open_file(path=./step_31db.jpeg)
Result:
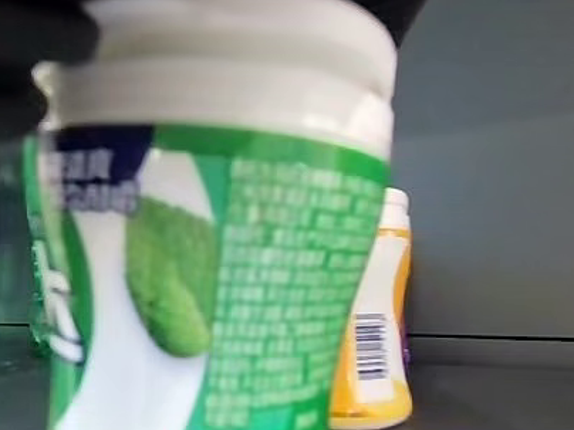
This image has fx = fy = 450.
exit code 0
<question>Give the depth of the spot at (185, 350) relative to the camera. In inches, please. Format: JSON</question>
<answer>{"result_in": 2.1}</answer>
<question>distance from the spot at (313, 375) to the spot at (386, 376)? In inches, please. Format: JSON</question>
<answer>{"result_in": 5.9}</answer>
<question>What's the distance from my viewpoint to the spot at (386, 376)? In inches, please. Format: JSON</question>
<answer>{"result_in": 7.9}</answer>
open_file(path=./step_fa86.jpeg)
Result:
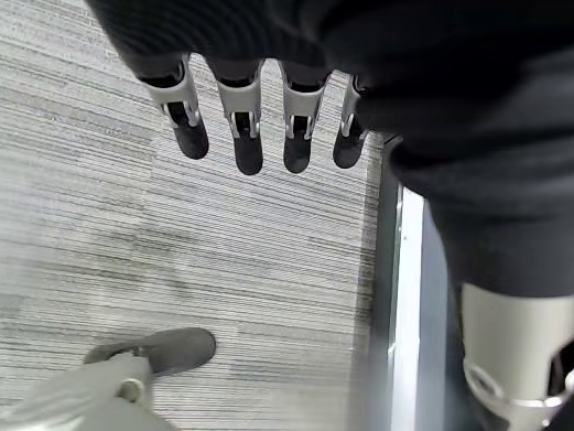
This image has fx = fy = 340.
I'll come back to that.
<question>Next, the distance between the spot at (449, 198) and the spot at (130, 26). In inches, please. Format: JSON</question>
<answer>{"result_in": 2.9}</answer>
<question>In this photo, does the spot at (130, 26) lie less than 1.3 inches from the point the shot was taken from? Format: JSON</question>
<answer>{"result": false}</answer>
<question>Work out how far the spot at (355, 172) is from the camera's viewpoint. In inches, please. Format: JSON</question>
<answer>{"result_in": 27.9}</answer>
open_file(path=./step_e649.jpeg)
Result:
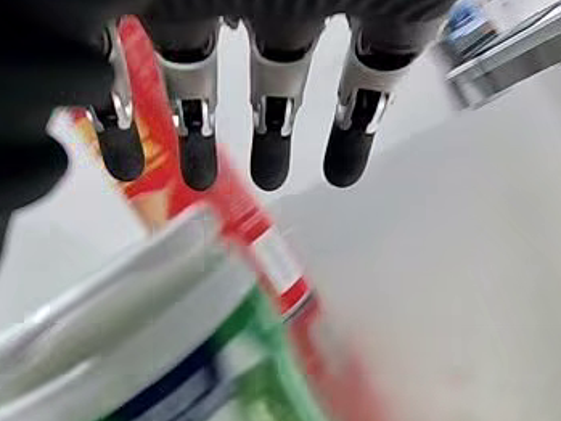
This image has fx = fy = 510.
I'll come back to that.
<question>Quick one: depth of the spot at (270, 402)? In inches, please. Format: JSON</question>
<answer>{"result_in": 4.7}</answer>
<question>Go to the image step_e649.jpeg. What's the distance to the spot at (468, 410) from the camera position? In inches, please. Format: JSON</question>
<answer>{"result_in": 8.9}</answer>
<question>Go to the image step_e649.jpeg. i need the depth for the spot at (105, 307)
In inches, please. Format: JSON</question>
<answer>{"result_in": 4.3}</answer>
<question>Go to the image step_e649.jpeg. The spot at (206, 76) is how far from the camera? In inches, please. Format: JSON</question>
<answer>{"result_in": 5.5}</answer>
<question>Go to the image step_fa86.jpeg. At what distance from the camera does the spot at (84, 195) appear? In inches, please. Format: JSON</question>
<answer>{"result_in": 20.7}</answer>
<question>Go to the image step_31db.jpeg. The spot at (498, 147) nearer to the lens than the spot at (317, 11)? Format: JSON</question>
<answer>{"result": false}</answer>
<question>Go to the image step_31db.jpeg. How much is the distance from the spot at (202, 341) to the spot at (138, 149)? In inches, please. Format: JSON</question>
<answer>{"result_in": 1.0}</answer>
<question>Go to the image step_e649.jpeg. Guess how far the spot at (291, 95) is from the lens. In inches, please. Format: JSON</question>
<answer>{"result_in": 6.1}</answer>
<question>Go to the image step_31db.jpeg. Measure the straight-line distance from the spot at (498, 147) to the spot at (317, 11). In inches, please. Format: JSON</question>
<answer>{"result_in": 11.2}</answer>
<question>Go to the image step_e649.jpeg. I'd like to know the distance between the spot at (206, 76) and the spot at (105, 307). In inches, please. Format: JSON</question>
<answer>{"result_in": 2.7}</answer>
